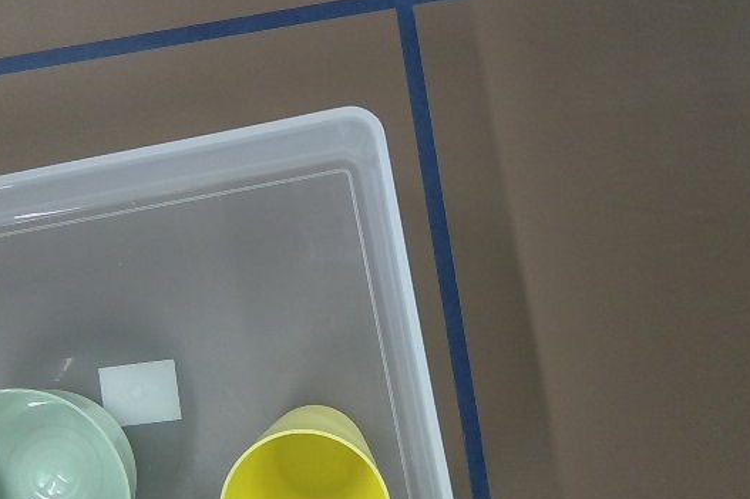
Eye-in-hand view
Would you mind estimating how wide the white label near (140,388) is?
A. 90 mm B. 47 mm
B

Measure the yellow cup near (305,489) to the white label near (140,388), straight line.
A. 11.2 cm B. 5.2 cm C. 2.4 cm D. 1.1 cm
A

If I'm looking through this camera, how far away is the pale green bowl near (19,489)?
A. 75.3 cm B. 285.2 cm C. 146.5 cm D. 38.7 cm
D

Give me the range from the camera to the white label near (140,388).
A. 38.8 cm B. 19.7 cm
A

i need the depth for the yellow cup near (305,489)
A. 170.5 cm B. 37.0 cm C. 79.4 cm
B

